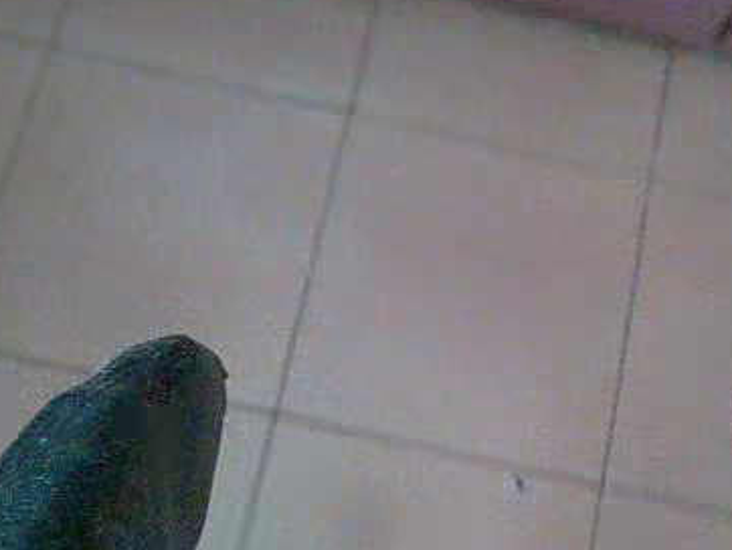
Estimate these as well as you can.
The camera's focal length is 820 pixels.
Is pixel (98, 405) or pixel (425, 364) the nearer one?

Pixel (98, 405).

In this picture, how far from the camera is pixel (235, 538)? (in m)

0.667 metres.

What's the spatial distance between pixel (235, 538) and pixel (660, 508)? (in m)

0.359 metres.

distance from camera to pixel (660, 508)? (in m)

0.675 metres.

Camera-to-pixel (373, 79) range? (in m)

0.783 metres.

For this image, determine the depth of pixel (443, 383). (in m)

0.704 metres.

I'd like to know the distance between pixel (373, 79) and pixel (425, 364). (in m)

0.275 metres.

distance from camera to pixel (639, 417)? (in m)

0.698 metres.

